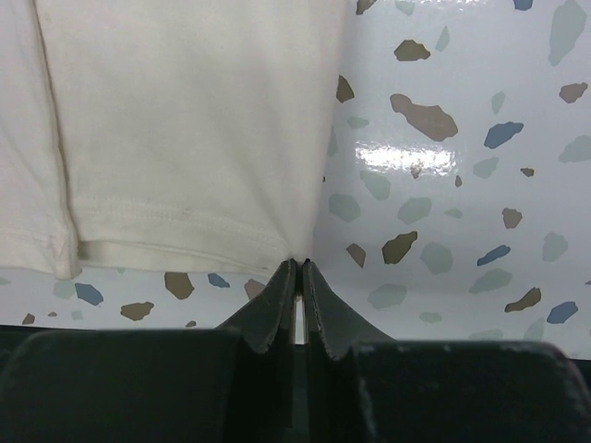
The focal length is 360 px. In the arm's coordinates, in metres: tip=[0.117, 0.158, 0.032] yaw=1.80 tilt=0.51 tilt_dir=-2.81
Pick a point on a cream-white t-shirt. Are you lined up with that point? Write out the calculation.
Cream-white t-shirt: at (164, 125)
Going straight down, the gripper lands at: (301, 253)
Offset right in the image ≈ -0.058 m
Offset up in the image ≈ 0.057 m
Image right, in the arm's axes = (cos(yaw), sin(yaw)) = (cos(1.80), sin(1.80)) = (-0.227, 0.974)
Image up, in the arm's axes = (-sin(yaw), cos(yaw)) = (-0.974, -0.227)
Move = offset right · image right + offset up · image up = -0.058 · (-0.227, 0.974) + 0.057 · (-0.974, -0.227) = (-0.042, -0.069) m
Goal = tip + move = (0.117, 0.158) + (-0.042, -0.069) = (0.075, 0.089) m
Distance to move = √((-0.042)² + (-0.069)²) = 0.081 m
Lined up (within 0.02 m)? 0.081 ≥ 0.02, so no
